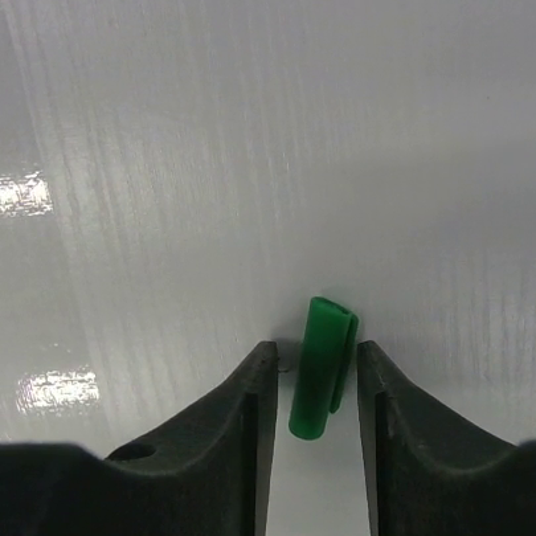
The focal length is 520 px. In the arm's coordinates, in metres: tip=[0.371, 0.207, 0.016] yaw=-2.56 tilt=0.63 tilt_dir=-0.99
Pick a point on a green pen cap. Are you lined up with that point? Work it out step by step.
Green pen cap: at (322, 367)
Where the gripper would land if lowered straight down: (317, 352)
Error right in the image ≈ 0.001 m
Error up in the image ≈ -0.002 m
Image right, in the arm's axes = (cos(yaw), sin(yaw)) = (cos(-2.56), sin(-2.56)) = (-0.836, -0.549)
Image up, in the arm's axes = (-sin(yaw), cos(yaw)) = (0.549, -0.836)
Move = error right * image right + error up * image up = 0.001 * (-0.836, -0.549) + (-0.002) * (0.549, -0.836) = (-0.002, 0.001) m
Target = tip + move = (0.371, 0.207) + (-0.002, 0.001) = (0.369, 0.208) m
Distance to move = sqrt((-0.002)^2 + 0.001^2) = 0.002 m
Lined up (within 0.02 m)? 0.002 < 0.02, so yes
